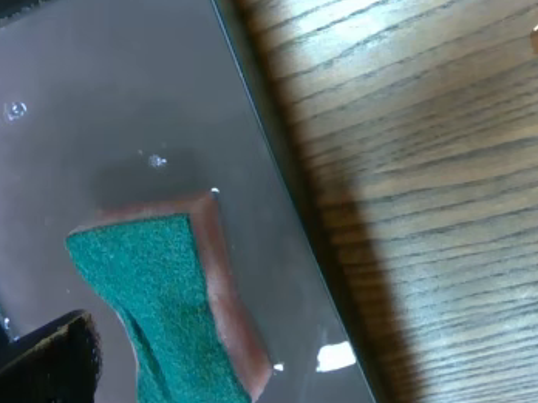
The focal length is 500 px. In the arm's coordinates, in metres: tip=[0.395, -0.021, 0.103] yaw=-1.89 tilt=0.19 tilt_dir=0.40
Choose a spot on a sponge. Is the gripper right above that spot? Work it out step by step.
Sponge: at (150, 257)
Going straight down, the gripper lands at: (373, 167)
Gap right in the picture ≈ -0.083 m
Gap up in the picture ≈ -0.030 m
Picture right, in the arm's axes = (cos(yaw), sin(yaw)) = (cos(-1.89), sin(-1.89)) = (-0.314, -0.949)
Picture up, in the arm's axes = (-sin(yaw), cos(yaw)) = (0.949, -0.314)
Move = gap right × picture right + gap up × picture up = -0.083 × (-0.314, -0.949) + (-0.030) × (0.949, -0.314) = (-0.002, 0.088) m
Target = tip + move = (0.395, -0.021) + (-0.002, 0.088) = (0.393, 0.067) m
Distance to move = √((-0.002)² + 0.088²) = 0.088 m
Lined up (within 0.02 m)? 0.088 ≥ 0.02, so no
